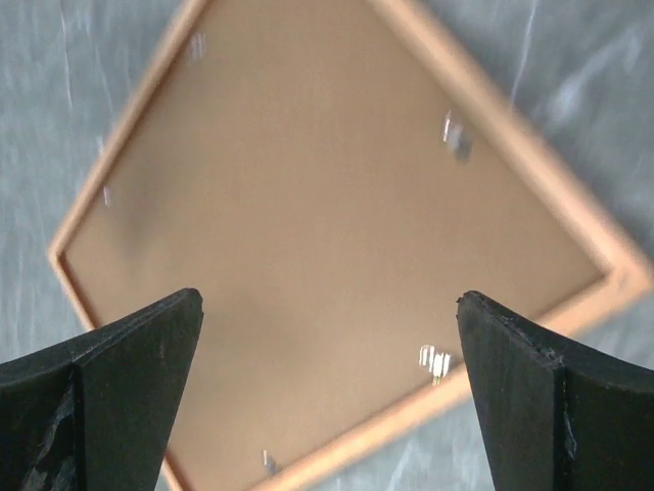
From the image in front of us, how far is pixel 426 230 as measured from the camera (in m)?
0.270

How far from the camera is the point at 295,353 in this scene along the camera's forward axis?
1.116ft

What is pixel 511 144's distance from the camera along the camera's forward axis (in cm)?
23.5

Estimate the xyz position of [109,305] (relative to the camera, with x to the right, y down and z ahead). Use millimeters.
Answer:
(-225, 62, 469)

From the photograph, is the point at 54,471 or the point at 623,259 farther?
the point at 623,259

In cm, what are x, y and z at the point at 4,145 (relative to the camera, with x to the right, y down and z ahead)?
(-38.9, -12.1, 54.7)

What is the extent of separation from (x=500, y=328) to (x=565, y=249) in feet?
0.491

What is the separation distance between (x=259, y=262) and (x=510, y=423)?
0.266 meters

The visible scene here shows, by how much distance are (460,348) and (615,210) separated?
115 millimetres

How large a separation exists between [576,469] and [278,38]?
0.308 meters

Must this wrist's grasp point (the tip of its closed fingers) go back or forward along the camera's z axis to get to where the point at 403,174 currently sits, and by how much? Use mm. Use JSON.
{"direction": "forward", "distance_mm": 124}

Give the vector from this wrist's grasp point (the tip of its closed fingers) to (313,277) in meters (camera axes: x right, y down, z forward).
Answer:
(-0.011, 0.005, 0.172)

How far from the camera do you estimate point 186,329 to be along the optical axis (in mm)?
138

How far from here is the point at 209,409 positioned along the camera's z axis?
40.5 centimetres

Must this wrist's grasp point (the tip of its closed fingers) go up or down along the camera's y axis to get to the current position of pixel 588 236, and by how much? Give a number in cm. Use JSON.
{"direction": "up", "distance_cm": 2.2}

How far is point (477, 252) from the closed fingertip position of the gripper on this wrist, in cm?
13.7

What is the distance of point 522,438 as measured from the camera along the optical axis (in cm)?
9.3

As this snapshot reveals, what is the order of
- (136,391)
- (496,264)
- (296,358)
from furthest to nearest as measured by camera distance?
(296,358) → (496,264) → (136,391)

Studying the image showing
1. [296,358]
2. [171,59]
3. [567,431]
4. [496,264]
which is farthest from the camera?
[171,59]

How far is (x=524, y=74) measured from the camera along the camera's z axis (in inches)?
8.98

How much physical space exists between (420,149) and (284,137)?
0.339 feet

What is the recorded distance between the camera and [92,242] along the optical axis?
0.472 metres

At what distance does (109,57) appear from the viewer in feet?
1.360

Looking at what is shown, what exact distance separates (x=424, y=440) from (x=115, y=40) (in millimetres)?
422

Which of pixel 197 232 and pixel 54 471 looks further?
pixel 197 232

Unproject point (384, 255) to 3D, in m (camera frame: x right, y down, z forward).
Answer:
(0.038, 0.006, 0.288)

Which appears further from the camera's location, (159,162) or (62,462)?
(159,162)
